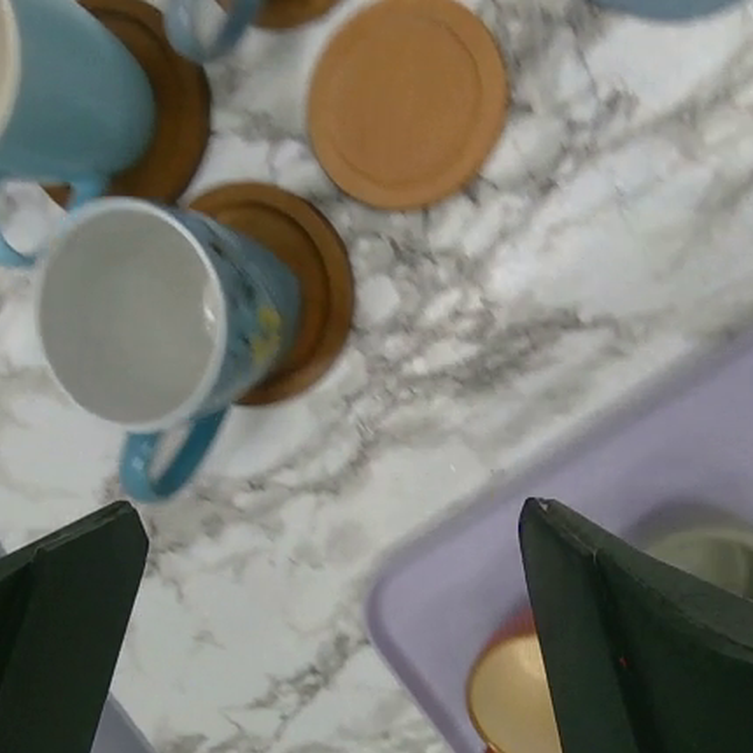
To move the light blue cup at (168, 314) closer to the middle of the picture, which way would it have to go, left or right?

right

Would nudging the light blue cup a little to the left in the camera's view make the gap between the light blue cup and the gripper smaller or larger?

larger

